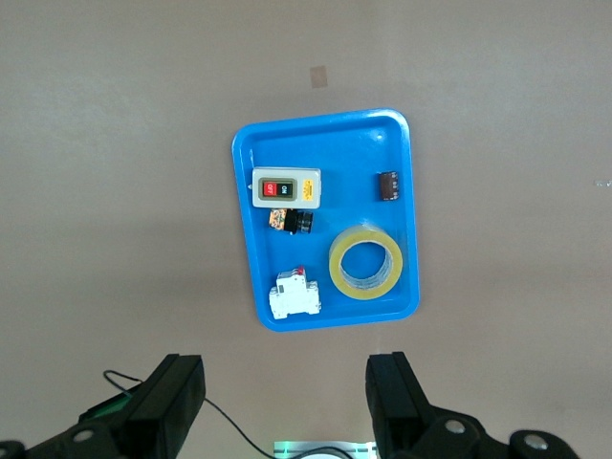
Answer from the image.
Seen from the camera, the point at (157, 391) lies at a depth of 16.3 cm.
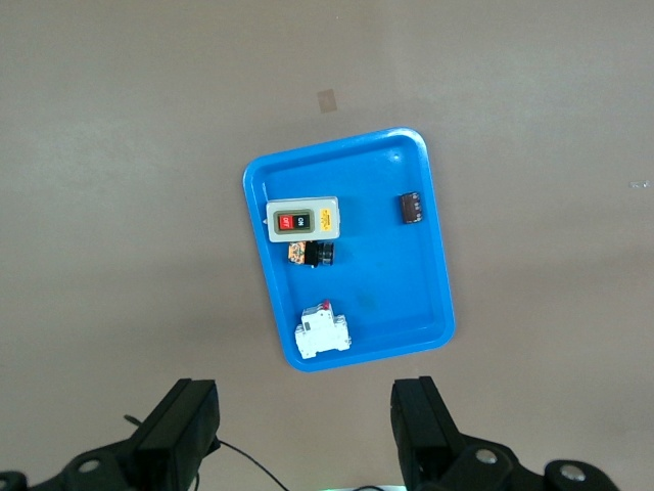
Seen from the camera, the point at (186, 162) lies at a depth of 58.4 cm.
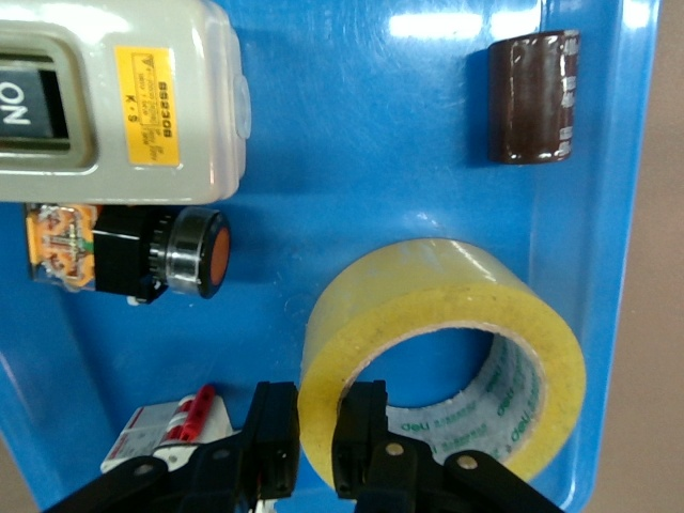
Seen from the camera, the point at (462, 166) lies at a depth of 17.2 cm.
